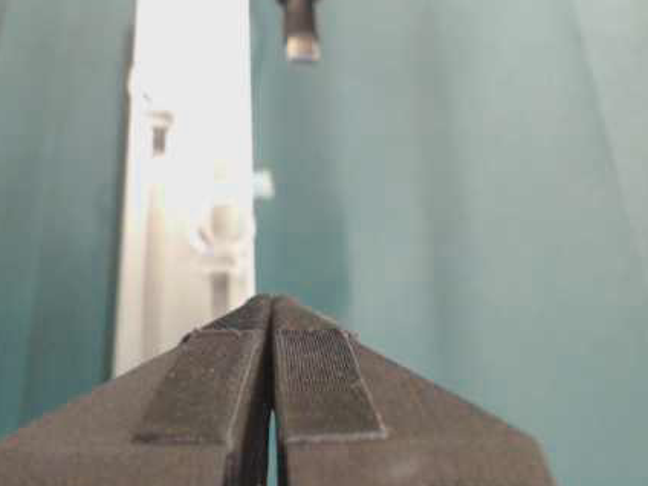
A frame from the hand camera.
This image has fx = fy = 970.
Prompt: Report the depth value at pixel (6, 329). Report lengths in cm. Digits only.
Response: 43.5

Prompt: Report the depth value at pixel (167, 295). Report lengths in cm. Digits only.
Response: 43.3

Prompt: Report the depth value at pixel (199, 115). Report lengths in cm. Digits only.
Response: 50.1

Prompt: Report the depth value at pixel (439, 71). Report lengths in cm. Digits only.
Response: 55.3

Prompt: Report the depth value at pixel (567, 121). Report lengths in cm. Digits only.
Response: 53.6

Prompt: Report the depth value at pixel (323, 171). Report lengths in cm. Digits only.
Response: 50.3

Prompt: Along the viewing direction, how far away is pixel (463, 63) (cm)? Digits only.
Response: 55.9

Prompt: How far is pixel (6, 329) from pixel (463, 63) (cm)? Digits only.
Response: 29.1

